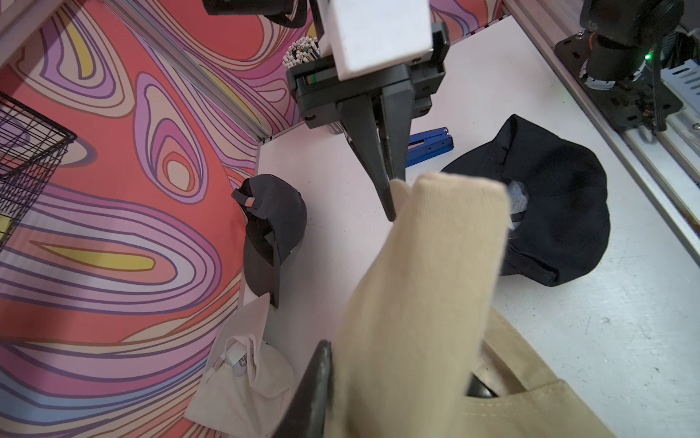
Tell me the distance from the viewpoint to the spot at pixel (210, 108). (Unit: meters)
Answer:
0.676
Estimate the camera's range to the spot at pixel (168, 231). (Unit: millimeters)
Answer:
493
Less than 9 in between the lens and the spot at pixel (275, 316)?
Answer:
No
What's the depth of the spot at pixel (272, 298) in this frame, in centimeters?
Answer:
49.8
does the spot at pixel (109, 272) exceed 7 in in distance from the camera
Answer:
Yes
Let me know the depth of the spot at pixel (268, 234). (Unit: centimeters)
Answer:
57.3
